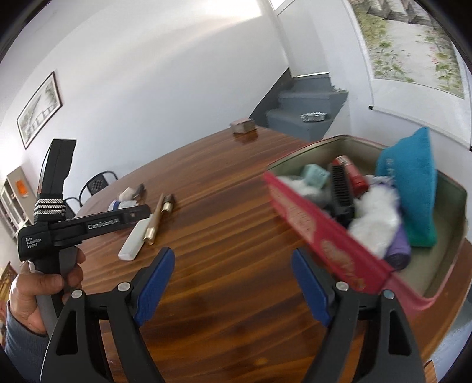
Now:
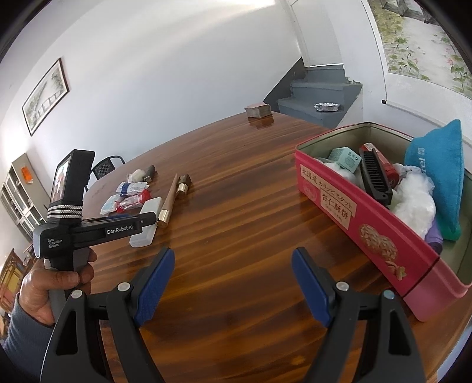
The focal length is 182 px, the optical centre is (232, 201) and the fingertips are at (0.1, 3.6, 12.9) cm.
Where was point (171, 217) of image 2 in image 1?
[157, 235]
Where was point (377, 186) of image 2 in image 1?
[341, 201]
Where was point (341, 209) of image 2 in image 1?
[304, 224]
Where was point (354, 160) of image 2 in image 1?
[321, 176]
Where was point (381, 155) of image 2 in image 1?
[352, 167]
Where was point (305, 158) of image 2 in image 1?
[272, 178]
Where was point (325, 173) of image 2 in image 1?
[288, 193]
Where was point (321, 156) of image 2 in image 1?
[292, 173]
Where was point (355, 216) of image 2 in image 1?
[317, 231]
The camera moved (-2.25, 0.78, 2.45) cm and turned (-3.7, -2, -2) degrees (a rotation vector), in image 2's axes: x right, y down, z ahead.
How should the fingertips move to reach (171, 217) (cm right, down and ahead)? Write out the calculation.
Same point in image 1: (157, 235)
Lens distortion: small
With the camera's turn undone = (157, 235) rotated by (3.7, 2, 2) degrees = (164, 220)
Disparity in x = 164 - 171 = -7 px, too small to triangulate
Estimated depth: about 27.5 cm
Right of the camera: about -9.5 cm
Down from the camera: about 2.5 cm
Offset = (right, down, depth) - fingertips = (-9.5, 2.5, 27.5) - (0.1, 3.6, 12.9) = (-9.6, -1.1, 14.6) cm
Between the fingers? no
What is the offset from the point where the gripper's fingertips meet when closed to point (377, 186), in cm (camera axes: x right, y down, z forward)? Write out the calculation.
Same point in image 1: (341, 201)
Lens distortion: too large to triangulate
Estimated depth: about 13.2 cm
Right of the camera: about 13.8 cm
Down from the camera: about -1.4 cm
Offset = (right, down, depth) - fingertips = (13.8, -1.4, 13.2) - (0.1, 3.6, 12.9) = (13.7, -5.0, 0.3) cm
Between the fingers? no
